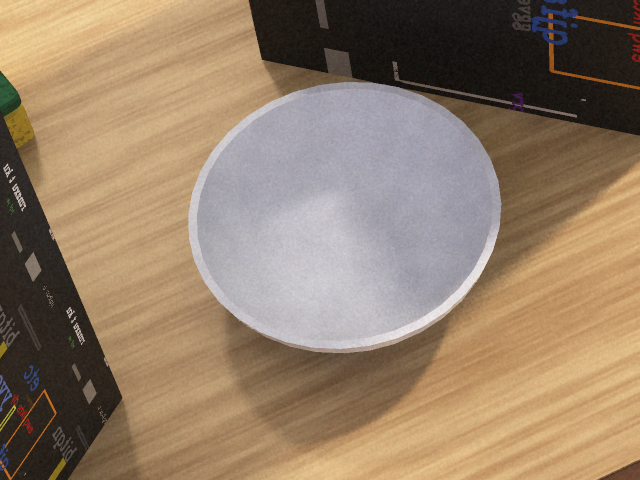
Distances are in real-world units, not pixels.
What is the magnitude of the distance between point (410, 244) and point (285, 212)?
47mm

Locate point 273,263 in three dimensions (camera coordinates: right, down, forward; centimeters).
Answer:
(-1.6, 0.8, 71.4)

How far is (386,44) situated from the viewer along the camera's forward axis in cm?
73.0

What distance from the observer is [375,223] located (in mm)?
718

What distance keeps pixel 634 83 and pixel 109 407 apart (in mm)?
212

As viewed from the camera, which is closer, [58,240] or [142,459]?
[142,459]

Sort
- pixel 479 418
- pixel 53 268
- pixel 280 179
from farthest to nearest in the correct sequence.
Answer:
1. pixel 280 179
2. pixel 479 418
3. pixel 53 268

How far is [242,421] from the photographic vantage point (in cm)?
68.7

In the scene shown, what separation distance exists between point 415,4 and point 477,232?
3.24 inches

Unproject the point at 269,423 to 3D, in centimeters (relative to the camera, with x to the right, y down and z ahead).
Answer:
(-1.7, 6.2, 68.6)

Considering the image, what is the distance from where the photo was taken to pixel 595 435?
2.199 feet

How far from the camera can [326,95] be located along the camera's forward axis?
0.718 m

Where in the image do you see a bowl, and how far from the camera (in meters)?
[344,216], 0.720 meters

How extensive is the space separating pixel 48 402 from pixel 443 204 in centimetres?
15.9

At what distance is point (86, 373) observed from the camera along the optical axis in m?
0.663

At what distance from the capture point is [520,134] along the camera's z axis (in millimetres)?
735

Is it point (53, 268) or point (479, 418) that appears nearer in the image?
point (53, 268)

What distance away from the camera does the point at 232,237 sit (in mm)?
710
